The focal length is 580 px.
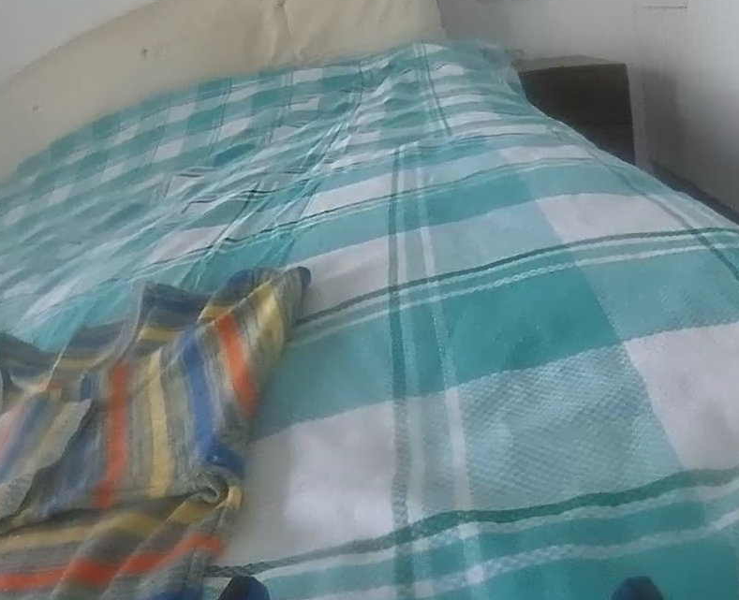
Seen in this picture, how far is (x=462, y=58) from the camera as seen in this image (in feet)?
4.197

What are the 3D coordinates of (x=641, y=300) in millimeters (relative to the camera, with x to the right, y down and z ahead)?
(119, -4, 236)

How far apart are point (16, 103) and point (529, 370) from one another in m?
1.947

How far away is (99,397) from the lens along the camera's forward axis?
0.312 metres

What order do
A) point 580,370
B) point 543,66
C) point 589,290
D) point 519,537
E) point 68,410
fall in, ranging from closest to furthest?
point 519,537 → point 580,370 → point 589,290 → point 68,410 → point 543,66

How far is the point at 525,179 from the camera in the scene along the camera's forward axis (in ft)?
1.331

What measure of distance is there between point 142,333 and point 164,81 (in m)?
1.381

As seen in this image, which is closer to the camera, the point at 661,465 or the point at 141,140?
the point at 661,465

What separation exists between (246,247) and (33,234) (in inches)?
39.32

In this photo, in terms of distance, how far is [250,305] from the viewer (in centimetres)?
32.2

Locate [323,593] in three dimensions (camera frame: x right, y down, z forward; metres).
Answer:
(-0.015, 0.086, 0.155)

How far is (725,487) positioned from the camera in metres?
0.144

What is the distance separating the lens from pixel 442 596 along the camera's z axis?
142mm

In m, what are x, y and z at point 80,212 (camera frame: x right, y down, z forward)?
(-0.636, -0.222, 1.157)

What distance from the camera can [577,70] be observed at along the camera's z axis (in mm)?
1340

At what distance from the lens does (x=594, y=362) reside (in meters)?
0.211

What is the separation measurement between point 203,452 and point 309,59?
1.454 meters

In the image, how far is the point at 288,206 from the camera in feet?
1.755

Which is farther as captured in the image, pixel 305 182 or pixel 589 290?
pixel 305 182

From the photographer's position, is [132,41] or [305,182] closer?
[305,182]

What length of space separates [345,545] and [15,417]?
269 millimetres

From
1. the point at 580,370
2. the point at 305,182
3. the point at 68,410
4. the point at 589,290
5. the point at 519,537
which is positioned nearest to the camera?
the point at 519,537

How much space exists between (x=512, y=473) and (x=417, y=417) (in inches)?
2.02
